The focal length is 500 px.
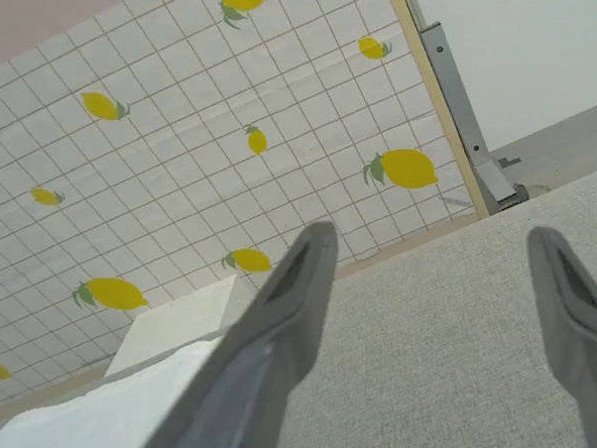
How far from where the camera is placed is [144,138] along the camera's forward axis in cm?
85.3

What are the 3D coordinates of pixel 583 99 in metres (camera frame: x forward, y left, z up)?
(0.908, -0.580, 0.256)

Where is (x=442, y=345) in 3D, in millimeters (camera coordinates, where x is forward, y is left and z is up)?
(267, -79, -68)

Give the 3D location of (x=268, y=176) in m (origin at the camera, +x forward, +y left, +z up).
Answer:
(0.864, 0.047, 0.081)

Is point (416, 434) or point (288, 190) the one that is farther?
point (288, 190)

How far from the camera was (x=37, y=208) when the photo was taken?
3.085 ft

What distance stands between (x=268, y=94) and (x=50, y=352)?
2.326 feet

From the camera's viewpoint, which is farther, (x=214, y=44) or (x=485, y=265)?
(x=214, y=44)

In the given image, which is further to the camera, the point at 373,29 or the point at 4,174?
the point at 4,174

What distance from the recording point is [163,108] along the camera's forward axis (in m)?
0.823

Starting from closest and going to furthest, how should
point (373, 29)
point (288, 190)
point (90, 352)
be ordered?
1. point (373, 29)
2. point (288, 190)
3. point (90, 352)

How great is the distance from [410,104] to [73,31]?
1.653ft

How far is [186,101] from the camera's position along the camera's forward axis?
0.814m

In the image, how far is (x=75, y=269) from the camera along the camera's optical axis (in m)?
1.004

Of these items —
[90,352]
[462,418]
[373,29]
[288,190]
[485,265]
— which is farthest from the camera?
[90,352]

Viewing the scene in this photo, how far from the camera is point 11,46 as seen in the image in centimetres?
79.8

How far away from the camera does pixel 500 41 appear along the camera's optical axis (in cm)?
87.2

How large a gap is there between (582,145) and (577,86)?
0.126 metres

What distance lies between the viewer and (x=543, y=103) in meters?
0.923

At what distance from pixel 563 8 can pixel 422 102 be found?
370 millimetres

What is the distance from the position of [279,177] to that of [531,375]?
678mm

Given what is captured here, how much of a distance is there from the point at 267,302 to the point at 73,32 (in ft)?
2.650

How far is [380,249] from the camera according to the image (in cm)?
91.4
